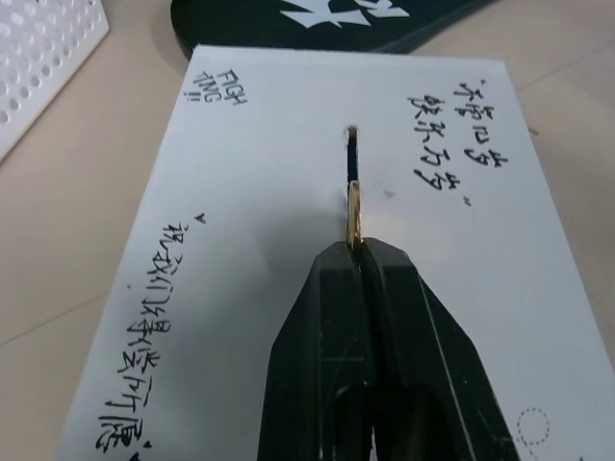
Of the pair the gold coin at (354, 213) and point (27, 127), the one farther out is point (27, 127).
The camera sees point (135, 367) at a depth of 9.5 cm.
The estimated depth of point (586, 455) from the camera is 8.8 cm.
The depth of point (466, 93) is 14.4 cm.
